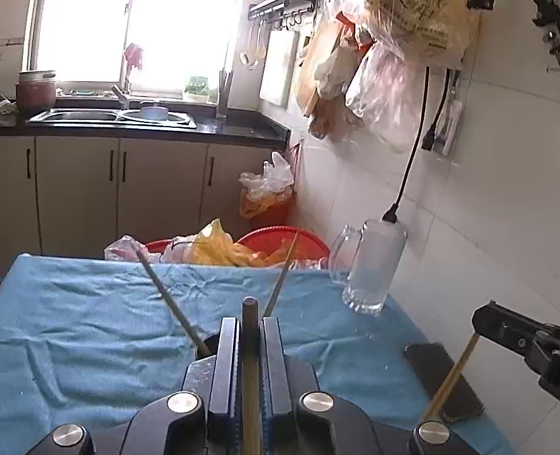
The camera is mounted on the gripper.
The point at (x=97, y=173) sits 139.6 centimeters from the camera.
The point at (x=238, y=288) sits 63.3 centimeters from the camera.
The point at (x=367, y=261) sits 62.2 centimeters from the camera.
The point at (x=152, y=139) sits 141.1 centimeters from the camera.
